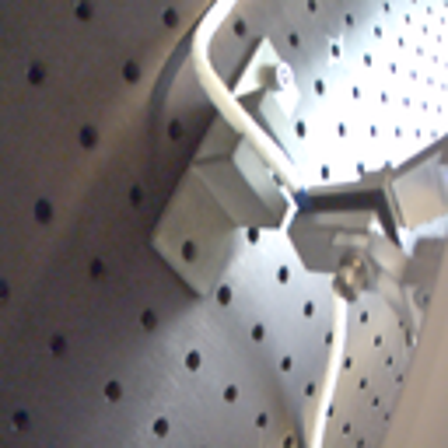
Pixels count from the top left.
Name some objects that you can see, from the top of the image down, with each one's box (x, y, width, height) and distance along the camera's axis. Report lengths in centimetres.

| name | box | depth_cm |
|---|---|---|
| white cable | [192, 0, 109, 192] | 12.6 |
| metal mounting bracket | [150, 38, 148, 256] | 13.8 |
| metal screw | [270, 63, 24, 28] | 16.2 |

